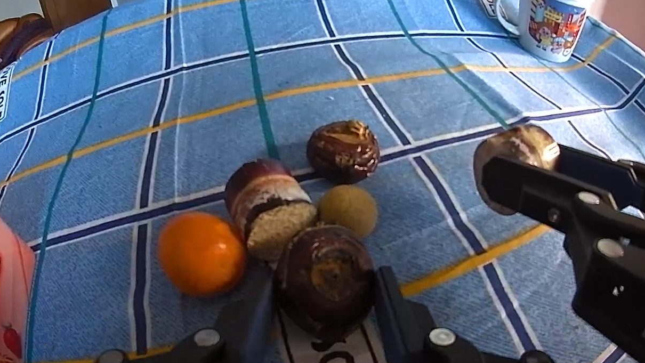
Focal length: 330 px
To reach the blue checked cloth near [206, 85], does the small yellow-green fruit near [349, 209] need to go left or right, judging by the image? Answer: left
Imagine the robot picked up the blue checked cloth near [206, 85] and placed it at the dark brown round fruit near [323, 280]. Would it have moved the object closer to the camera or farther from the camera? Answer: closer
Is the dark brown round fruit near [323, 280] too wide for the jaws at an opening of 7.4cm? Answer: no
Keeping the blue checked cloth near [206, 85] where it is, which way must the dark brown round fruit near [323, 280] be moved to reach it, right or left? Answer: left
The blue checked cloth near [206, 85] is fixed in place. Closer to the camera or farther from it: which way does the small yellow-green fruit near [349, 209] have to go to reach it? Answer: farther
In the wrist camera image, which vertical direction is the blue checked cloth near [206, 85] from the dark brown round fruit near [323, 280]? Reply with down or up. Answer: up
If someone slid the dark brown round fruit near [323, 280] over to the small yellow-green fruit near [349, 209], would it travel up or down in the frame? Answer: up
